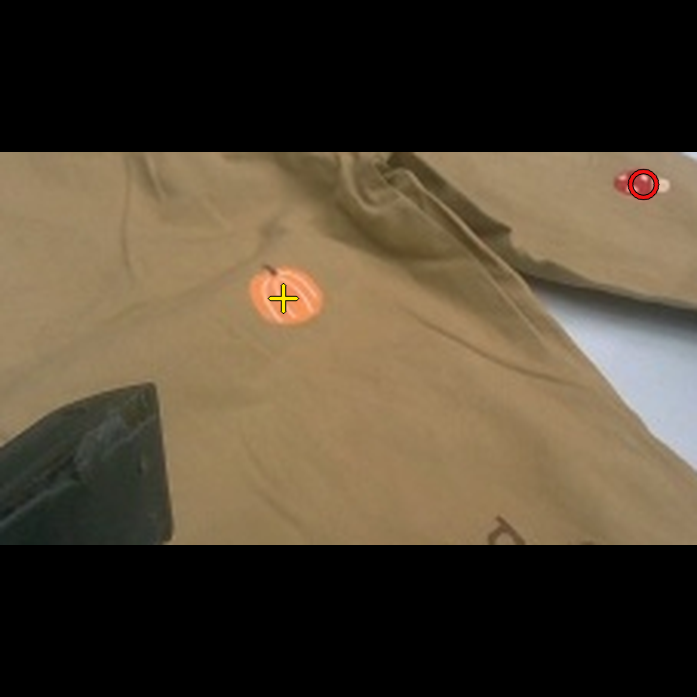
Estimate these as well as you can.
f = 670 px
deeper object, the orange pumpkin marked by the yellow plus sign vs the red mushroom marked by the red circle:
red mushroom
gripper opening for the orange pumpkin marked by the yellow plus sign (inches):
1.0
